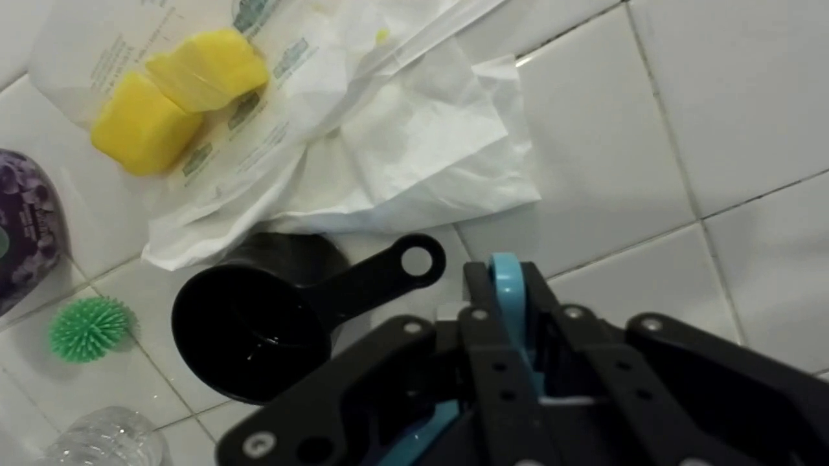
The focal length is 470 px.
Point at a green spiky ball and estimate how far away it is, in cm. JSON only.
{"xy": [90, 324], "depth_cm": 27.9}
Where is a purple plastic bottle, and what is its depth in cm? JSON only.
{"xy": [30, 212], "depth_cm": 26.0}
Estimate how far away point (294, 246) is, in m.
0.236
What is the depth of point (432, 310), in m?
0.275
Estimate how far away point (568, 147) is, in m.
0.231
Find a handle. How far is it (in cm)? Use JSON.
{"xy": [375, 282], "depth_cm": 20.4}
